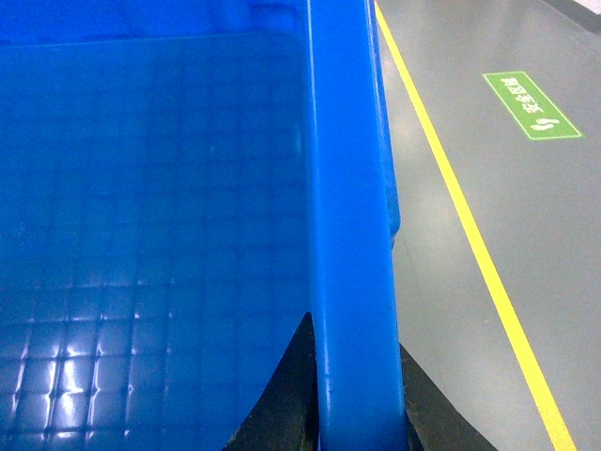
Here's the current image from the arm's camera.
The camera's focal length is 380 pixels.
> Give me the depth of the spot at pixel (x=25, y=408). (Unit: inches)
8.6in
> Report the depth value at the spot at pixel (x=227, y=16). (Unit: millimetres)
259mm
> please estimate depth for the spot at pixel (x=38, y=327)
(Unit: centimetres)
23.0cm
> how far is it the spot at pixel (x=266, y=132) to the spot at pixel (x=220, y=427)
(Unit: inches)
7.3in
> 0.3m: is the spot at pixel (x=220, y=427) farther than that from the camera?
no
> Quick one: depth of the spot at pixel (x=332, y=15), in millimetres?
89mm
